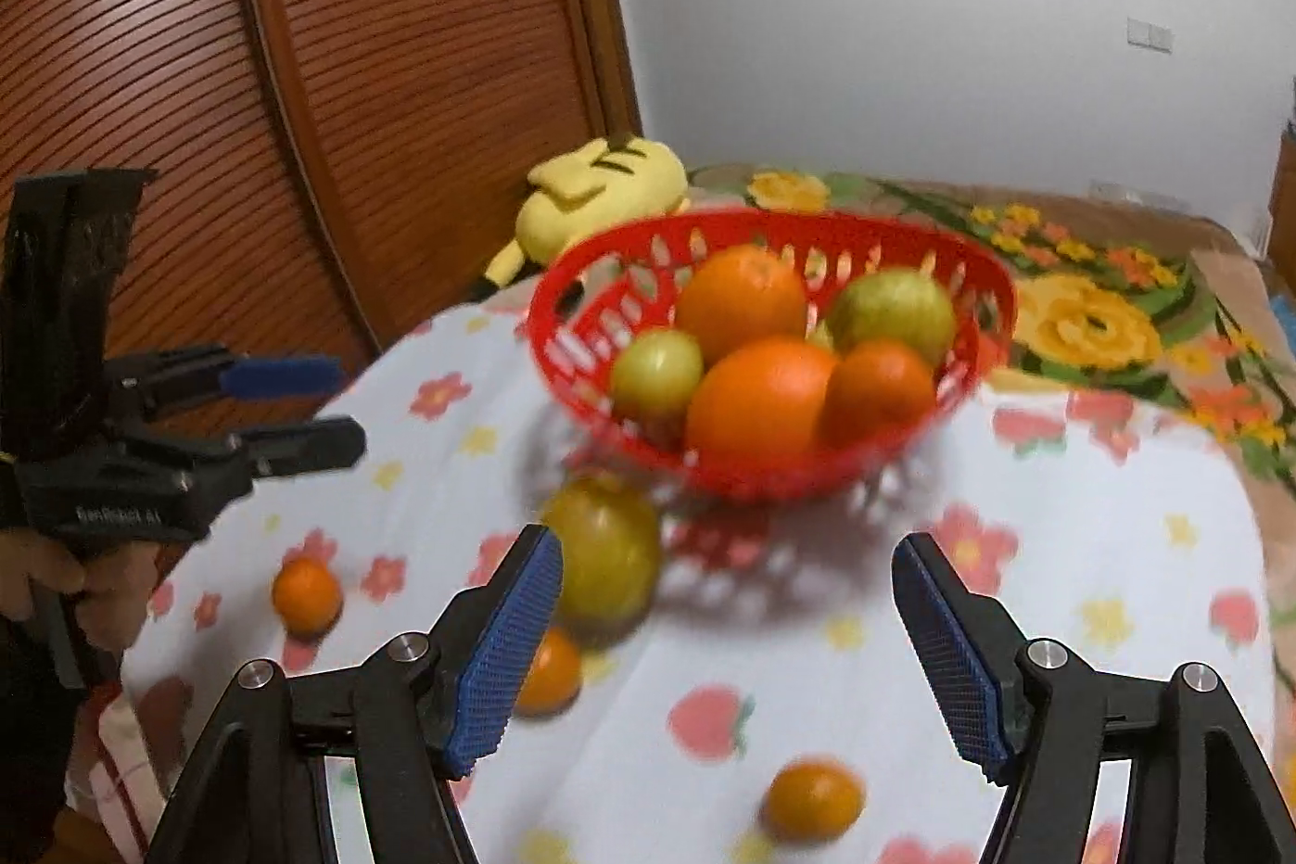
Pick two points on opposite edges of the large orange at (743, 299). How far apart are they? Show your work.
True span ≈ 7.4 cm
Endpoints: (674, 320), (802, 282)
Span in pixels = sqrt((802 - 674)^2 + (320 - 282)^2) = 134 px
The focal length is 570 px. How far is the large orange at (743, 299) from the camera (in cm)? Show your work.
Distance = focal length * true span / span in pixels = 570 * 7.4 / 134 = 31.5 cm
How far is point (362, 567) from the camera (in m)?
0.280
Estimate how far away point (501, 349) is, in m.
0.438
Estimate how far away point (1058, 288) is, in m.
0.884
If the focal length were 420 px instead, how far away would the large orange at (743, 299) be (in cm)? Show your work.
Distance = focal length * true span / span in pixels = 420 * 7.4 / 134 = 23.2 cm
